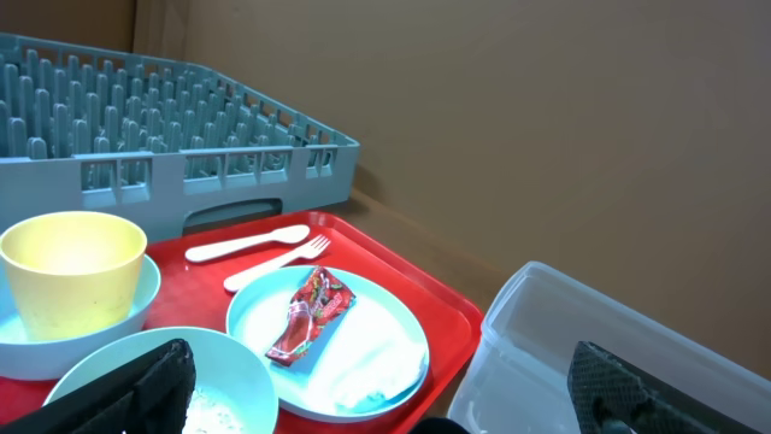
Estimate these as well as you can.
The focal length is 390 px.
What lateral offset do the fingertips have to make up to be aligned with the bowl at (36, 359)? (in cm) left 20.7
What advance is still needed to bring the fingertips level with the cup at (70, 251)? (in cm) Leave out the unit. 16.3
How far does the hand have to reach forward to get level with the bowl at (36, 359)? (in cm) Leave out the unit. 10.2
In order to align with the cup at (70, 251), should the arm translate left or right? left
How should the TCP move vertically in its camera image, up or down, to point straight at the bowl at (36, 359)? down
